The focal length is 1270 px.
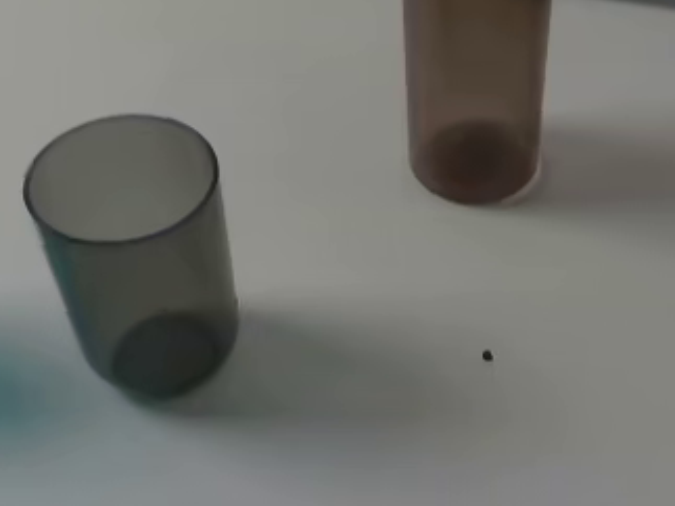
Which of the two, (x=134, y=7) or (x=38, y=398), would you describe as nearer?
(x=38, y=398)

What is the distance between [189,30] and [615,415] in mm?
293

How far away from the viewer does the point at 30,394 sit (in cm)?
45.9

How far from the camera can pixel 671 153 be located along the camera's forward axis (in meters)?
0.543

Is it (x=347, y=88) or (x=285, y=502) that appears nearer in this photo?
(x=285, y=502)

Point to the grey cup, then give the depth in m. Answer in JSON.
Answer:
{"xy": [136, 254], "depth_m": 0.403}

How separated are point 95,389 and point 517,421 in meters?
0.150

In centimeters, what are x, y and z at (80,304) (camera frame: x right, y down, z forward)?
(-8.4, 1.7, 42.5)

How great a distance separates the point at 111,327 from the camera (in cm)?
42.9

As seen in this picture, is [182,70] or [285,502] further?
[182,70]

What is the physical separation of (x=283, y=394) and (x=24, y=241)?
0.438ft

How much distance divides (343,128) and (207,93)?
2.62 inches

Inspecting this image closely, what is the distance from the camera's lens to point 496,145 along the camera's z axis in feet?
1.667

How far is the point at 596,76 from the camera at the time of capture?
584mm

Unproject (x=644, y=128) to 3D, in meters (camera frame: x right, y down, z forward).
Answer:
(0.136, -0.055, 0.556)

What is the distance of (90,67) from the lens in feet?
1.964

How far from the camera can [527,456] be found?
428 mm

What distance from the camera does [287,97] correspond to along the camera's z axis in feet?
1.896
